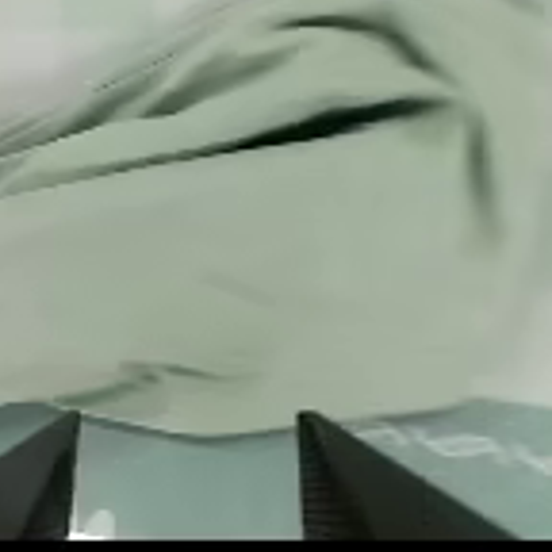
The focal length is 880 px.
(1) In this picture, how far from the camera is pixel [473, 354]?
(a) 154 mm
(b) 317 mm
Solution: (b) 317 mm
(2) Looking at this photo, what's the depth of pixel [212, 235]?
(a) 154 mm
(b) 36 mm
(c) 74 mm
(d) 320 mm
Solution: (d) 320 mm
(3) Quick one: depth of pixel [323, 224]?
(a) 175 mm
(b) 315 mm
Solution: (b) 315 mm
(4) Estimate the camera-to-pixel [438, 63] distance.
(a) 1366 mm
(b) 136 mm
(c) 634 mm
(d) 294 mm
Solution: (d) 294 mm
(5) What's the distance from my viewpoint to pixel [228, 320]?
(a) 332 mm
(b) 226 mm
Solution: (a) 332 mm
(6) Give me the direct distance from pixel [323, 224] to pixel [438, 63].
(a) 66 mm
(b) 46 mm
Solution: (a) 66 mm
